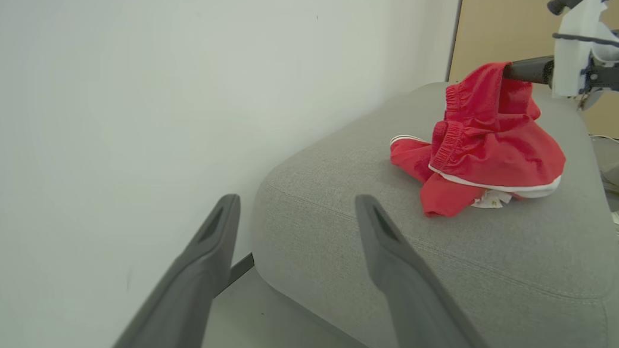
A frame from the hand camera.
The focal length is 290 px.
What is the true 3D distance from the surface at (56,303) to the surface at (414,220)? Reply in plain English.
As the crow flies, the surface at (56,303) to the surface at (414,220) is 54.3 centimeters.

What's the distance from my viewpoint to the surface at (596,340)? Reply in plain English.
The camera's distance to the surface at (596,340) comes out to 29.2 centimeters.

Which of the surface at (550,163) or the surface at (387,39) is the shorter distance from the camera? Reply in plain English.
For the surface at (550,163) versus the surface at (387,39), closer to the camera is the surface at (550,163).

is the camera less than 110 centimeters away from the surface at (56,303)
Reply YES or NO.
YES

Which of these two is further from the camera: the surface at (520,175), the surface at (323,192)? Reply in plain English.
Between the surface at (520,175) and the surface at (323,192), the one lying at greater depth is the surface at (323,192).

